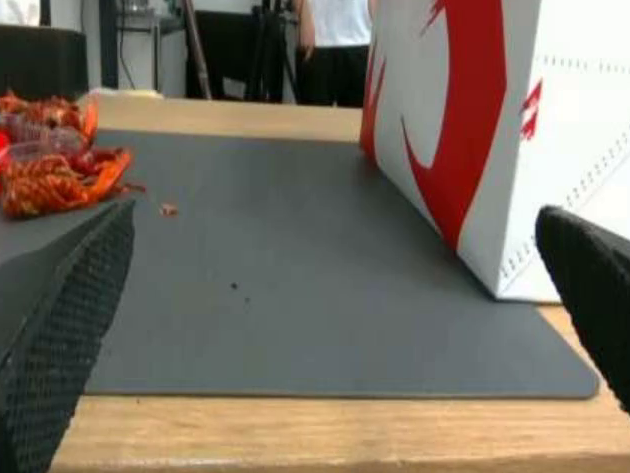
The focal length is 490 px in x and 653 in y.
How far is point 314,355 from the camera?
0.20 m

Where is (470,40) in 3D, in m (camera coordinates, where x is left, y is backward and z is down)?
(-0.083, -0.260, -0.078)

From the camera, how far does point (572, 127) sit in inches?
8.77

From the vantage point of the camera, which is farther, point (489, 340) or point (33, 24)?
point (33, 24)

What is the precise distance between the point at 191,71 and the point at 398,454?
288.4cm

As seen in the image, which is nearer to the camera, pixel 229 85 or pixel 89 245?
pixel 89 245

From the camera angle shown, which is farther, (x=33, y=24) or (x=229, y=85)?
(x=229, y=85)

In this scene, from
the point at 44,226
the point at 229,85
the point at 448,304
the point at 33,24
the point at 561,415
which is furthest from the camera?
the point at 229,85

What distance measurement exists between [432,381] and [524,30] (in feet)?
0.40

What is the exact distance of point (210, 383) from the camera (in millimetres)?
178

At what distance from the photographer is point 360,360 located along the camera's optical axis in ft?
0.65

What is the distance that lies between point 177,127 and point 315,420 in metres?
0.51

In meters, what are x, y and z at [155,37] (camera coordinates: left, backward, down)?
(0.683, -2.045, -0.640)

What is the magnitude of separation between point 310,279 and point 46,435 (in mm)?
184

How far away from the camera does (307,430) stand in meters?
0.17

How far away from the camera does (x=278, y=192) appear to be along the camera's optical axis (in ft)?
1.25

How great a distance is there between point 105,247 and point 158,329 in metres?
0.11

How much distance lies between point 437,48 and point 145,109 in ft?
1.69

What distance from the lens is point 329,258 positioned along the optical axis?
282 mm

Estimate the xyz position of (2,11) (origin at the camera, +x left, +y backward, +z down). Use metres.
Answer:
(0.448, -0.669, -0.242)

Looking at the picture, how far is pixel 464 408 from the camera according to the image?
18.0cm

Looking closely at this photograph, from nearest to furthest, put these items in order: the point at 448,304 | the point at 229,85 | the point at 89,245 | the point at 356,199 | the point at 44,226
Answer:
the point at 89,245 < the point at 448,304 < the point at 44,226 < the point at 356,199 < the point at 229,85

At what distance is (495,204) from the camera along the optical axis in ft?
0.80
